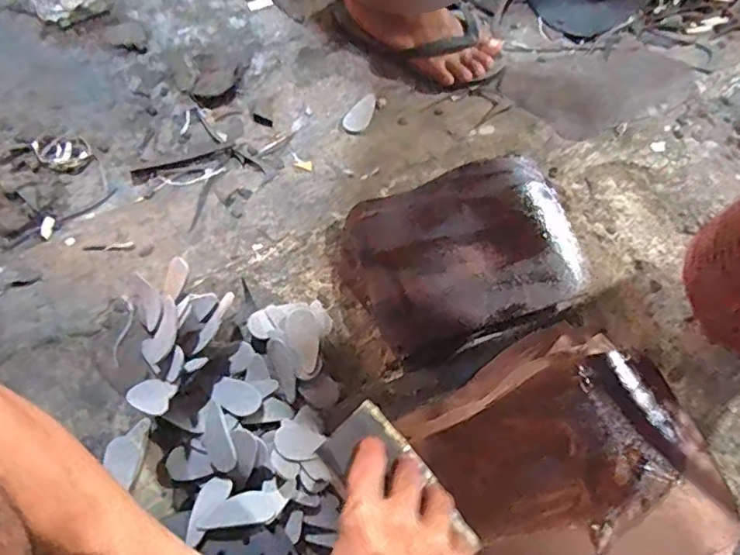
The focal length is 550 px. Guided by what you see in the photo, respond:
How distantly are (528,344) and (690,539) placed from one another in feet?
0.763

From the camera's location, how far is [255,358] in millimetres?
605

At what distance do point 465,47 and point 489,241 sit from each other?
0.318m

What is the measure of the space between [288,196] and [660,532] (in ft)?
1.722

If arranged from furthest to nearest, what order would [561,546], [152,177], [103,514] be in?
[152,177], [561,546], [103,514]

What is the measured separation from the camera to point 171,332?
0.556 m

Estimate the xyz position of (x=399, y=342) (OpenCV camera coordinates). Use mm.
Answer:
(34, 74, 635)

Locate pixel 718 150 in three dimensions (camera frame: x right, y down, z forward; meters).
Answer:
(0.475, -0.173, 0.755)

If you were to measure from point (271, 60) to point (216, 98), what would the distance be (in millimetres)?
101

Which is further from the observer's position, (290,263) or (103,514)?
(290,263)

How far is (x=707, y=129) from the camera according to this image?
2.502ft

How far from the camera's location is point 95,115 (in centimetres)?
74.3

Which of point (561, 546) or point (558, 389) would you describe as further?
point (558, 389)

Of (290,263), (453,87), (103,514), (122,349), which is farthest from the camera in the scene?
(453,87)

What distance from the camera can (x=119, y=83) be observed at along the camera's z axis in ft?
2.465

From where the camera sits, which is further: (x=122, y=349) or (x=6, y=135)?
(x=6, y=135)

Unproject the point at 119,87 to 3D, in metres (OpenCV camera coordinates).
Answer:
(-0.340, -0.258, 0.752)

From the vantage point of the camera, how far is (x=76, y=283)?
2.085 ft

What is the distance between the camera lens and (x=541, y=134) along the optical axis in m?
0.744

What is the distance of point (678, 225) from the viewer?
71.9cm

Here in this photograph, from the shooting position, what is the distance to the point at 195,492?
55.6 centimetres

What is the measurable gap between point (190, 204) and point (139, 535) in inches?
17.36

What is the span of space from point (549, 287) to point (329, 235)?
269 millimetres
